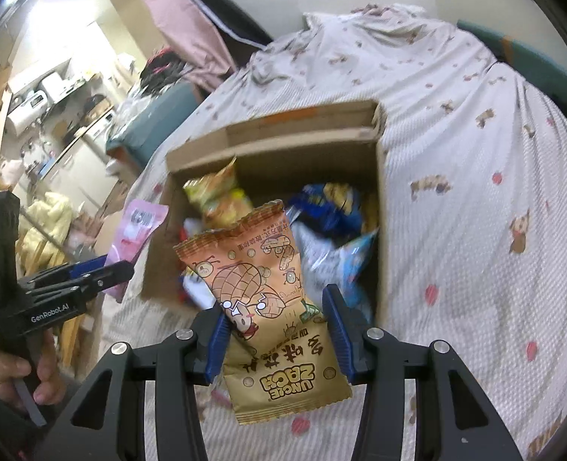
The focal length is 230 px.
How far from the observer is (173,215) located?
30.9cm

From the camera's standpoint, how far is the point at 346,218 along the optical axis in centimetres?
23.9

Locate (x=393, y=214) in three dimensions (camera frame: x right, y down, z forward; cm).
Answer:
(15.6, -2.3, 29.8)

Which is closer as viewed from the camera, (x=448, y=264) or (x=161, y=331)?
(x=448, y=264)

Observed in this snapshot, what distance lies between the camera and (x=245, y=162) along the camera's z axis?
0.26 meters

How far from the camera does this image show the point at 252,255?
10.8 cm

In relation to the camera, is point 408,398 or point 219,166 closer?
point 408,398

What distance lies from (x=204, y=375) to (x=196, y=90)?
96.1cm

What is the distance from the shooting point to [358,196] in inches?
9.62

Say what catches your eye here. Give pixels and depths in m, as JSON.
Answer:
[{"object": "orange peanut packet", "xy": [267, 282], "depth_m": 0.105}]

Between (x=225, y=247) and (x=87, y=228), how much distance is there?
241.0cm

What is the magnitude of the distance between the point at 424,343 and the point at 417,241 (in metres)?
0.13

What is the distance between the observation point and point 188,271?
24.1 centimetres

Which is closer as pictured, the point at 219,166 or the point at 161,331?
the point at 219,166

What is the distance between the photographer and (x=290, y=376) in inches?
3.75

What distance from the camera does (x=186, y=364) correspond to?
0.210ft

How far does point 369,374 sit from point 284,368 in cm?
4.9

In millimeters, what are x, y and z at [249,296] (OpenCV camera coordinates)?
(-15, 30, 101)
